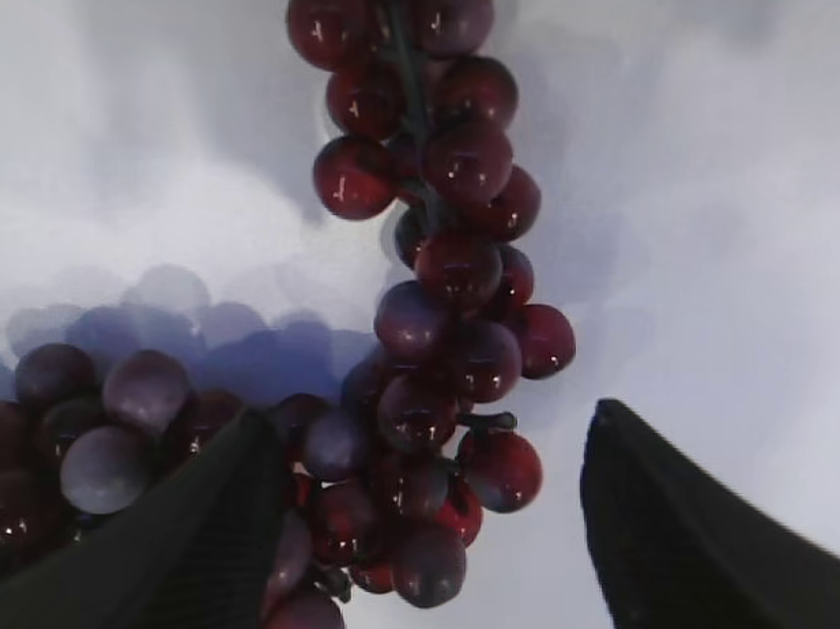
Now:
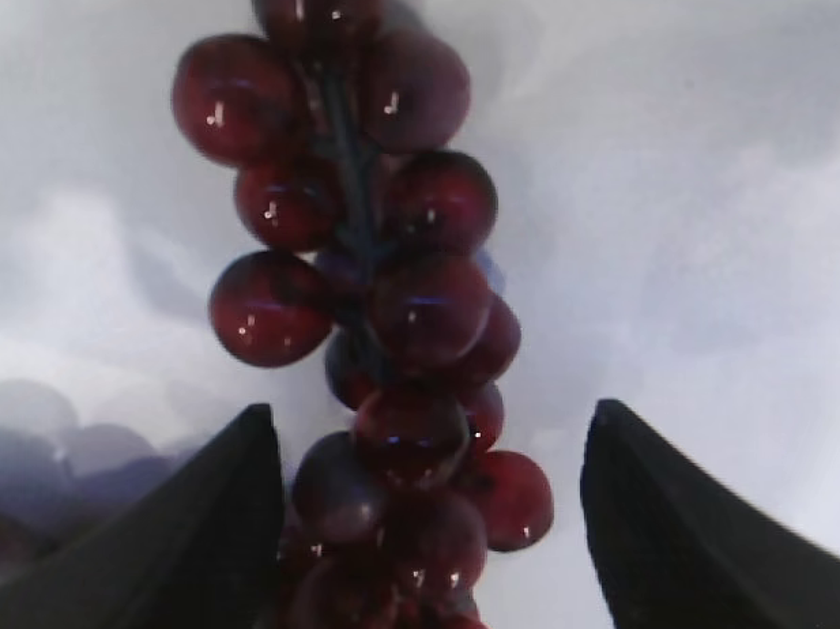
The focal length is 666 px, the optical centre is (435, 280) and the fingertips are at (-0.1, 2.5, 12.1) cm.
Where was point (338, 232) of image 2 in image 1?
[401, 119]
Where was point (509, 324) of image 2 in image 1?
[531, 187]
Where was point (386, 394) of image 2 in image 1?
[440, 236]
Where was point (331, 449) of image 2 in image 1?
[401, 288]
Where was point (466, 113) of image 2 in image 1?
[491, 25]
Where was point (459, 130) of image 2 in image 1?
[487, 39]
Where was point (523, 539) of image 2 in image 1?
[552, 366]
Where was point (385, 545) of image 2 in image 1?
[444, 361]
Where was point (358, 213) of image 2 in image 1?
[415, 103]
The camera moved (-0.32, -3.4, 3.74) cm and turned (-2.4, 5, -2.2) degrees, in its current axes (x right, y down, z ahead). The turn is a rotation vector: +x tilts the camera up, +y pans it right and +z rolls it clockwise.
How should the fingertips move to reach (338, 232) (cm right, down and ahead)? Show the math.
Match in image 1: (401, 119)
Lens distortion: small
Without the rotation = (401, 119) rotated by (2.4, -5, 2.2) degrees = (349, 85)
Shift in y = 85 − 232 = -147 px
Pixels from centre = 85 − 280 = -195 px
Depth = (focal length × move down − pixels from centre × move ahead) / shift = (666 × (-3.4) − (-195) × 3.74) / (-147) = (-2264.4 − (-729.3)) / (-147) = -1535.1 / (-147) = 10.4 cm
Right of the camera = (x − centre x) × depth / focal length = (338 − 435) × 10.4 / 666 = -1.5 cm
Down from the camera = (y − centre y) × depth / focal length = (232 − 280) × 10.4 / 666 = -0.7 cm
Offset = (right, down, depth) − fingertips = (-1.5, -0.7, 10.4) − (-0.1, 2.5, 12.1) = (-1.4, -3.2, -1.7) cm
Between the fingers? no
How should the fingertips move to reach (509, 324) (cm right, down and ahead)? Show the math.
Match in image 1: (531, 187)
Lens distortion: small
Without the rotation = (531, 187) rotated by (2.4, -5, 2.2) degrees = (477, 162)
Shift in y = 162 − 324 = -162 px
Pixels from centre = 162 − 280 = -118 px
Depth = (focal length × move down − pixels from centre × move ahead) / shift = (666 × (-3.4) − (-118) × 3.74) / (-162) = (-2264.4 − (-441.32)) / (-162) = -1823.08 / (-162) = 11.3 cm
Right of the camera = (x − centre x) × depth / focal length = (509 − 435) × 11.3 / 666 = 1.3 cm
Down from the camera = (y − centre y) × depth / focal length = (324 − 280) × 11.3 / 666 = 0.7 cm
Offset = (right, down, depth) − fingertips = (1.3, 0.7, 11.3) − (-0.1, 2.5, 12.1) = (1.4, -1.8, -0.8) cm
Between the fingers? no
